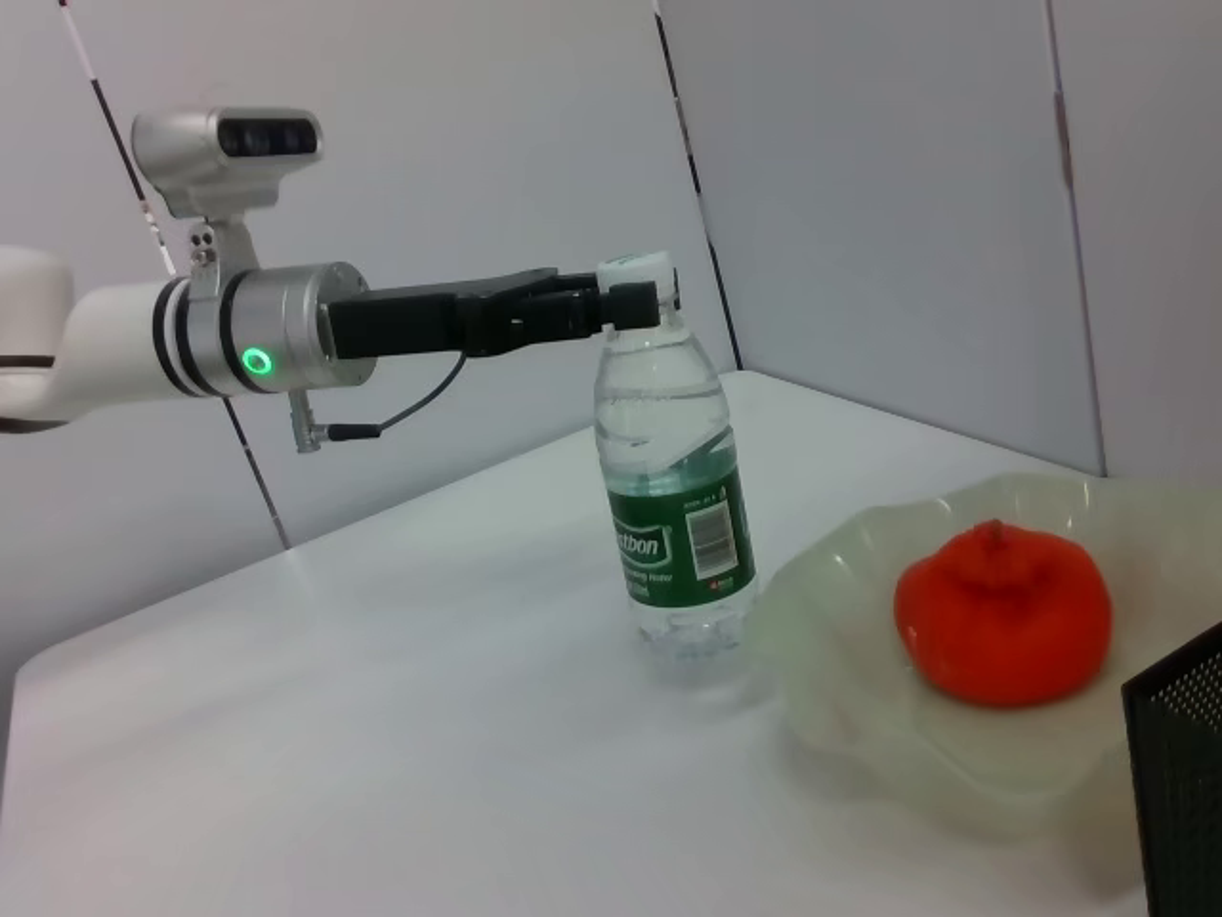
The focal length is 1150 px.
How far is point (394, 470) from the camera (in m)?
0.907
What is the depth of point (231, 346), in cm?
51.2
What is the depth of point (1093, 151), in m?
0.559
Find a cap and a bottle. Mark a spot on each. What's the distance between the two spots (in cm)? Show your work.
Cap: pixel (634, 268), depth: about 48.2 cm
Bottle: pixel (669, 457), depth: about 49.5 cm
Difference in the image plane: about 8.0 cm
Depth difference = 49.5 - 48.2 = 1.3 cm
Straight-line distance = sqrt(difference in the image plane^2 + depth difference^2) = sqrt(8.0^2 + 1.3^2) = 8.1 cm
